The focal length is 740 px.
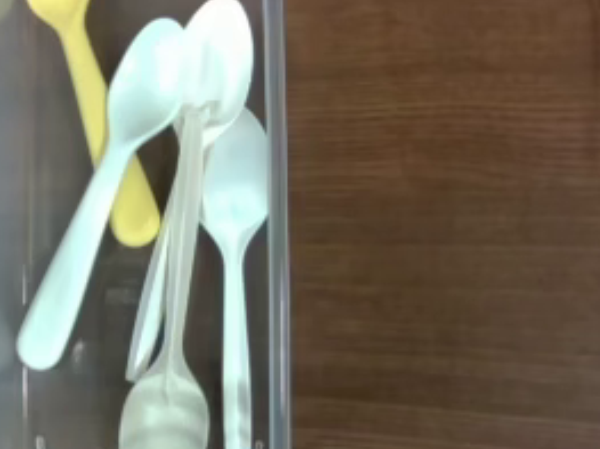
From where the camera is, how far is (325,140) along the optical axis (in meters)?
0.327

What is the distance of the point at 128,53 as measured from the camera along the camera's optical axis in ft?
1.024

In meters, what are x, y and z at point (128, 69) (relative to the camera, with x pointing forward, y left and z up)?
(0.310, 0.073, 0.066)

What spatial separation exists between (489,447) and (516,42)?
16.6cm

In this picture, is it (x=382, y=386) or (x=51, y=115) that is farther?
(x=51, y=115)

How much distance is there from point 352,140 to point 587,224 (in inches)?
3.86

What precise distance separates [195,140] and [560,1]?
0.527 feet

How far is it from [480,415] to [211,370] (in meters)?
0.109

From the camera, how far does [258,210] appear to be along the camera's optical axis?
31.2 centimetres

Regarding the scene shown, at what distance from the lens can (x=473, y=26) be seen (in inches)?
13.10

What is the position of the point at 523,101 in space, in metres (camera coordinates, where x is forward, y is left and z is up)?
(0.326, -0.089, 0.050)

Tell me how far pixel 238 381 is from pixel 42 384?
0.089 meters

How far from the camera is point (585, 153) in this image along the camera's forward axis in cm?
32.1

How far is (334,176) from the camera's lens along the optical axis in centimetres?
32.4

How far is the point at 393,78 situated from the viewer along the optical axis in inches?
12.99

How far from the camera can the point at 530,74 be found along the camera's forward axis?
1.076 ft

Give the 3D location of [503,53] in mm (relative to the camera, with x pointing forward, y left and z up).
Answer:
(330, -81, 70)

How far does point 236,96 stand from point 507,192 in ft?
0.385

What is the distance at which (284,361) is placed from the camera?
1.023ft

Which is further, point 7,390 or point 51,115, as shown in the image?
point 51,115
